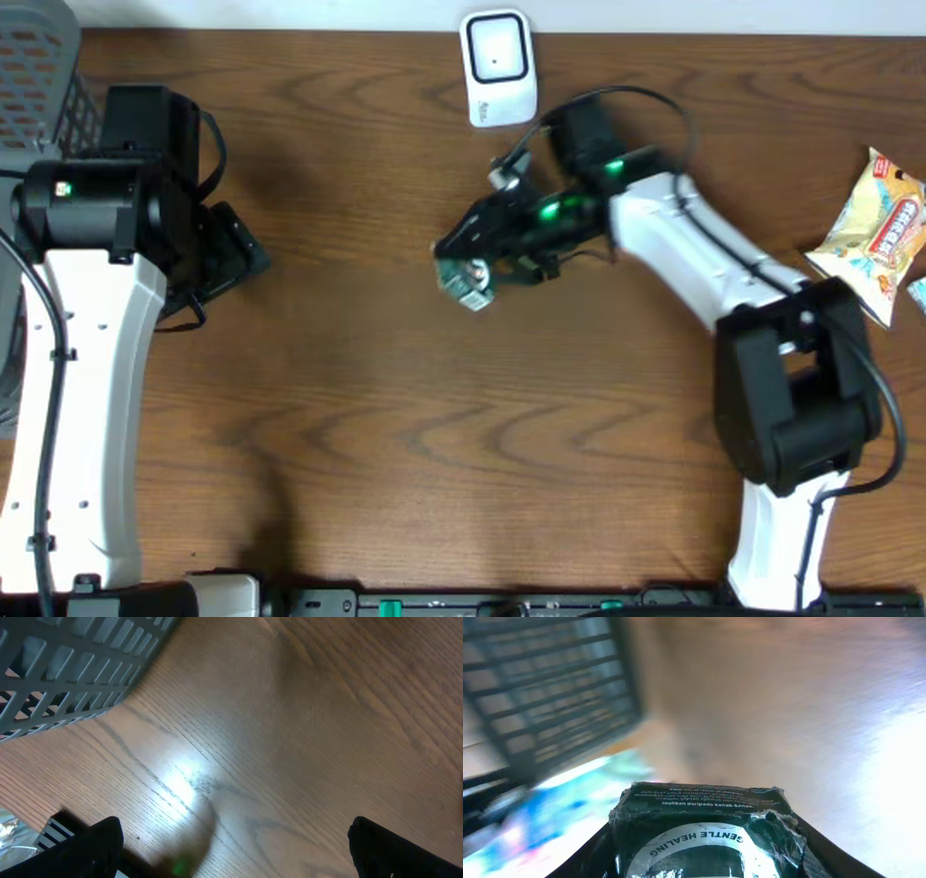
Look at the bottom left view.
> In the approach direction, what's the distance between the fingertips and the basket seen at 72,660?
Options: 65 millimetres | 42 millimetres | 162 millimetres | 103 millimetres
103 millimetres
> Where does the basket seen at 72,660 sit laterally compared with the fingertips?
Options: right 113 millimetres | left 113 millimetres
left 113 millimetres
